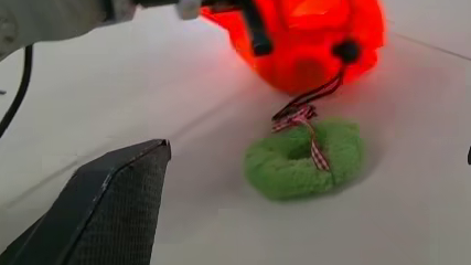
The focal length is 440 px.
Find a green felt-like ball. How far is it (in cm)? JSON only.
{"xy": [280, 169], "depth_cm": 24.9}
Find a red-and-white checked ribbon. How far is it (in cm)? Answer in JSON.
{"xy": [300, 117], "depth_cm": 28.3}
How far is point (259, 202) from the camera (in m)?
0.249
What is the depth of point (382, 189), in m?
0.239
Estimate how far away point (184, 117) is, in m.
0.340
